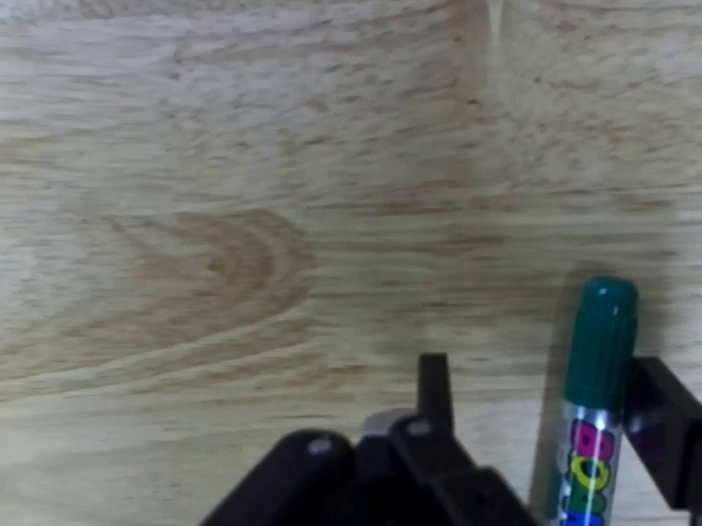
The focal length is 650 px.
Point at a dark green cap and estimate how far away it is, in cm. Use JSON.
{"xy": [603, 334], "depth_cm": 16.9}
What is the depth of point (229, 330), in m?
0.185
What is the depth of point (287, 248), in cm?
18.0
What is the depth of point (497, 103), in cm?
17.1
